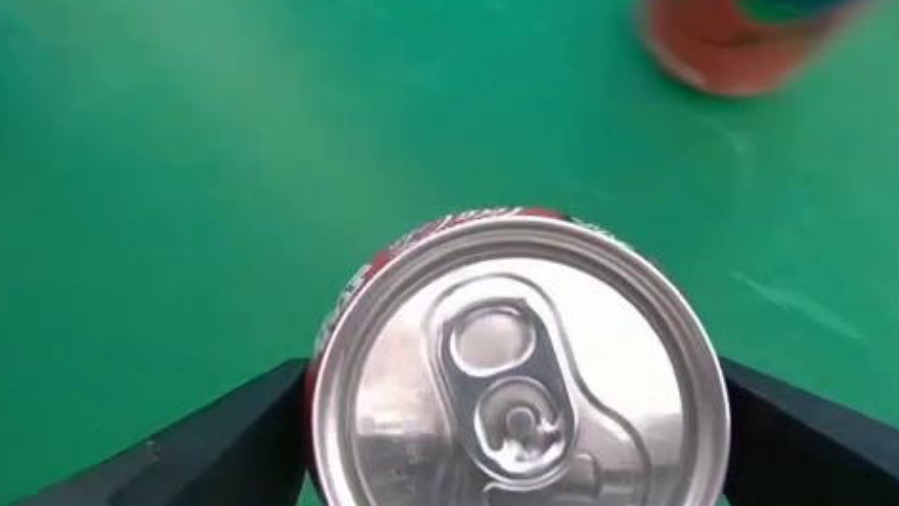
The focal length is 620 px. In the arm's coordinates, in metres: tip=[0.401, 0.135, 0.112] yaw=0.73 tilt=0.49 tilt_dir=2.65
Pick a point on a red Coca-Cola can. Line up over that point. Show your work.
Red Coca-Cola can: at (520, 419)
Where the gripper would land: (522, 393)
Gap right in the image ≈ 0.001 m
Gap up in the image ≈ -0.002 m
Image right, in the arm's axes = (cos(yaw), sin(yaw)) = (cos(0.73), sin(0.73)) = (0.745, 0.667)
Image up, in the arm's axes = (-sin(yaw), cos(yaw)) = (-0.667, 0.745)
Move = gap right × image right + gap up × image up = 0.001 × (0.745, 0.667) + (-0.002) × (-0.667, 0.745) = (0.002, -0.001) m
Goal = tip + move = (0.401, 0.135) + (0.002, -0.001) = (0.403, 0.134) m
Length of the move = √(0.002² + (-0.001)²) = 0.002 m
Already lined up (within 0.02 m)? 0.002 < 0.02, so yes
